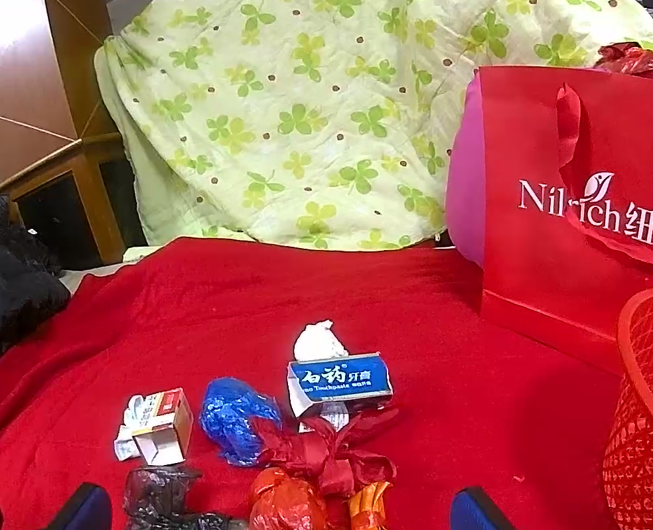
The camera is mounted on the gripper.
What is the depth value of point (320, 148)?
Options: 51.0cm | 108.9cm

108.9cm

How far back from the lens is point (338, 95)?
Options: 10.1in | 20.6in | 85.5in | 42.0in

42.0in

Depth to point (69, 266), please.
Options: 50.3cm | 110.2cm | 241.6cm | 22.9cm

110.2cm

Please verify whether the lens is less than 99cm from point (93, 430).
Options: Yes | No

Yes

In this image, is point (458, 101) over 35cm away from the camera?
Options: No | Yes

Yes

